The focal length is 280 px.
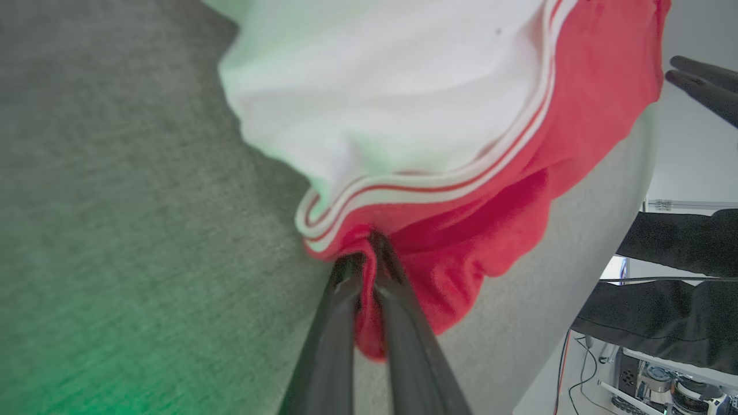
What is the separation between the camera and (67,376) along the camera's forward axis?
6.4 cm

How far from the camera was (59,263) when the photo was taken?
62 mm

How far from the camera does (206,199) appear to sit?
7.8 centimetres

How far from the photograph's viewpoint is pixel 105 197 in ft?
0.216

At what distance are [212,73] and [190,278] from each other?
0.057 metres

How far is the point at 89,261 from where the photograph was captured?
65 mm

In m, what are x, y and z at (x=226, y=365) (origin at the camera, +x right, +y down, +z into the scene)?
(-0.043, 0.051, 0.084)

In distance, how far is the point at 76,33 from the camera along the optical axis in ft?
0.200

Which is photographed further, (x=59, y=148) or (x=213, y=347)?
(x=213, y=347)

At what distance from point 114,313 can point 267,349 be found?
0.043 metres

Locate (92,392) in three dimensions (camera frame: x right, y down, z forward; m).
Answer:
(-0.071, 0.050, 0.067)

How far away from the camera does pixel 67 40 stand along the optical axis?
6.0 centimetres

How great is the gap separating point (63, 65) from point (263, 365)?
9.7cm

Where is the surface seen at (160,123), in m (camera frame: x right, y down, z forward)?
(-0.054, -0.019, 0.071)

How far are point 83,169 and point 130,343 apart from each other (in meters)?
0.046

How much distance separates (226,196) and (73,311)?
0.145ft

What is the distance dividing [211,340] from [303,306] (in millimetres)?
28

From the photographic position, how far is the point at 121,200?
0.068 metres

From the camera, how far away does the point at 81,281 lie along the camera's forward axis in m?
0.064
